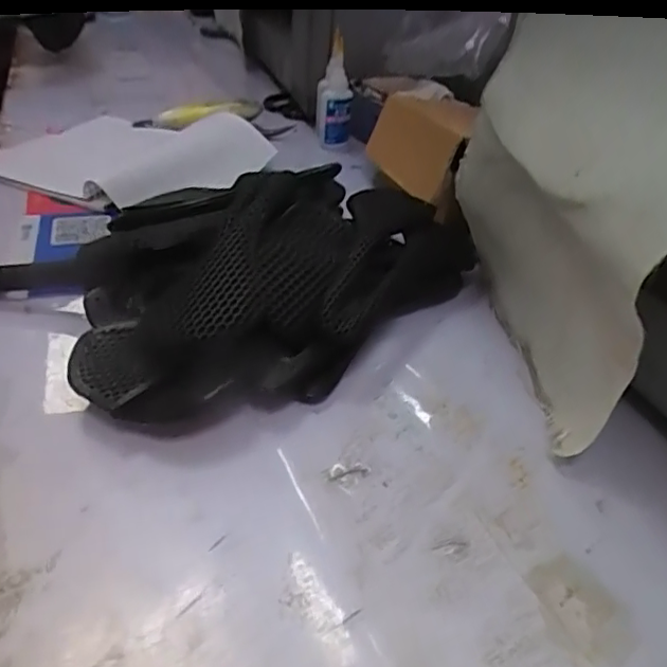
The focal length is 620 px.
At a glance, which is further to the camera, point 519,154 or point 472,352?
point 472,352

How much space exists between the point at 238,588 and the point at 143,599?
4.9 cm

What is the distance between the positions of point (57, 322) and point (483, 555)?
0.369m

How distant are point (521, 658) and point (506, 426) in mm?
162

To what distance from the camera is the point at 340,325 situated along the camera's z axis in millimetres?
425

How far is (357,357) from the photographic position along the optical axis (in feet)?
1.541

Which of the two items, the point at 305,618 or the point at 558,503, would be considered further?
the point at 558,503

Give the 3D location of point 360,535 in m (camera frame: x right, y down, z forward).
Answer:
(0.016, 0.117, 0.357)

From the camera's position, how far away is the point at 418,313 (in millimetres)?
529

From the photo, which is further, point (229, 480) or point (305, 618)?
point (229, 480)

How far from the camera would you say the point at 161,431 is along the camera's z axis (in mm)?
408

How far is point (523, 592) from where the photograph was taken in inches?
13.02

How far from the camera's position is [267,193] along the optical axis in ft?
1.588

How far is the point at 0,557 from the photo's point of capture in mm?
329

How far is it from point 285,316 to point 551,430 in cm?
20.1

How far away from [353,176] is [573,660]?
0.586 meters

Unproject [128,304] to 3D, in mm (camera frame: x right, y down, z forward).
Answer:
(-158, -22, 474)

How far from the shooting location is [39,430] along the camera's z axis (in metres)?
0.410

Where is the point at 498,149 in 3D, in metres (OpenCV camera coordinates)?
(0.120, -0.134, 0.450)

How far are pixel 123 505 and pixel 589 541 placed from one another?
0.903ft

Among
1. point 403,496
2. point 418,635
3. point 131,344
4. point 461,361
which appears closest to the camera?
point 418,635

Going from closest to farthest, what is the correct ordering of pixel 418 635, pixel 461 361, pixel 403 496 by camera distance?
1. pixel 418 635
2. pixel 403 496
3. pixel 461 361

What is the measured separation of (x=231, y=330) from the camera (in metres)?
0.403
